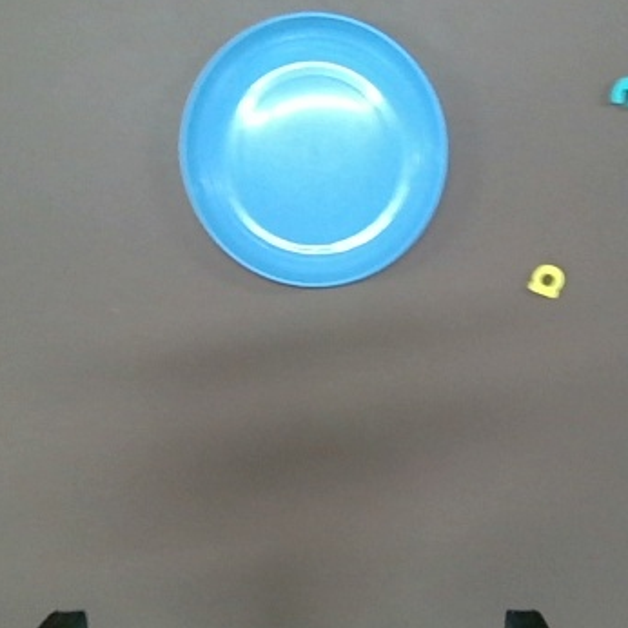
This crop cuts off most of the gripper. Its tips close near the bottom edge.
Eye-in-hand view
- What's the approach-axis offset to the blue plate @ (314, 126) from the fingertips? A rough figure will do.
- 0.39 meters
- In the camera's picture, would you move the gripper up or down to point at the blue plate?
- up
